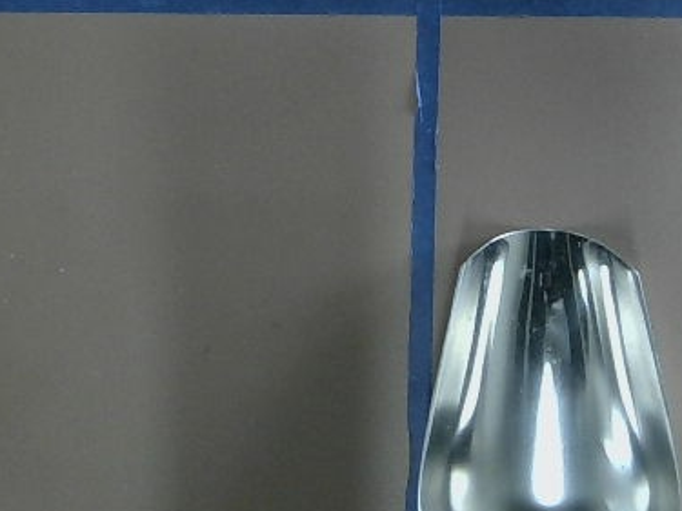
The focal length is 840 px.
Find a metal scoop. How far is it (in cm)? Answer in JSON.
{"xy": [544, 420], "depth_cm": 32.8}
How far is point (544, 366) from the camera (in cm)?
33.2
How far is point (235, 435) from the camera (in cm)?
36.1
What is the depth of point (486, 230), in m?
0.35
